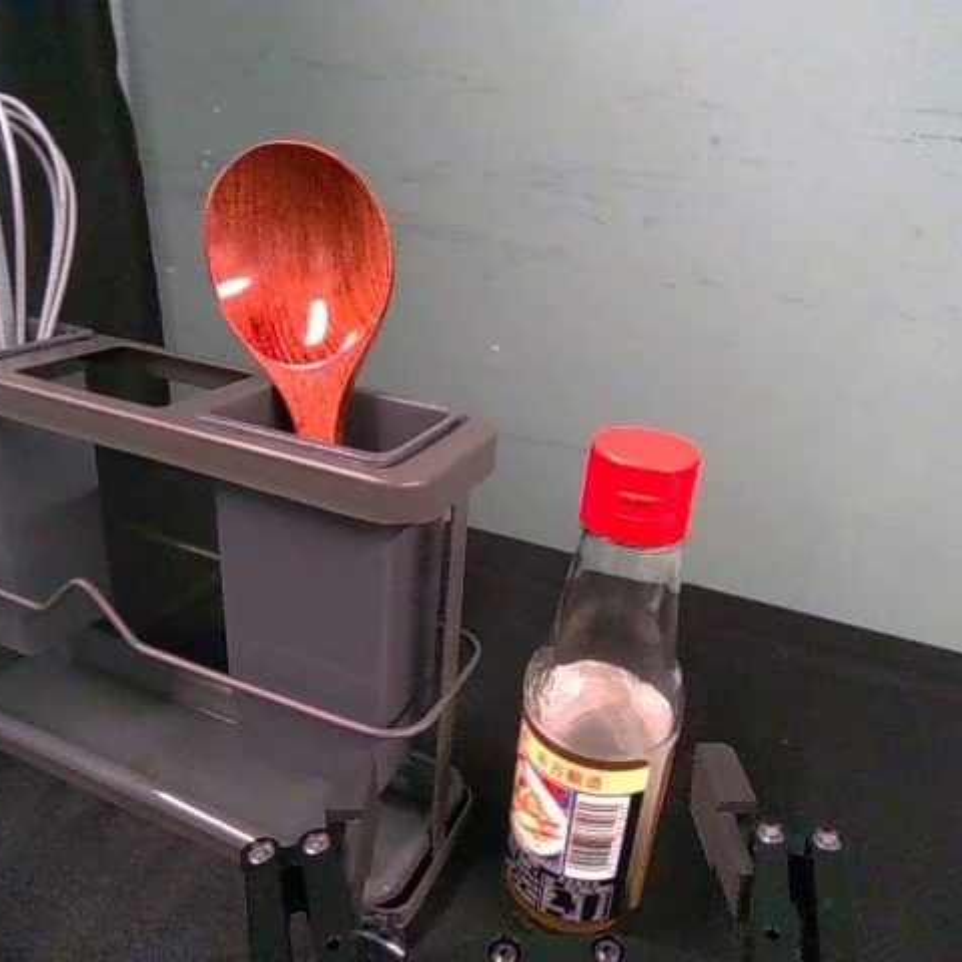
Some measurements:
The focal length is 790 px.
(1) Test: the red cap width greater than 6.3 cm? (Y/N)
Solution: N
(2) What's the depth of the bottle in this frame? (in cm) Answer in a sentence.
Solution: The distance from the camera to the bottle comes out to 22.0 cm.
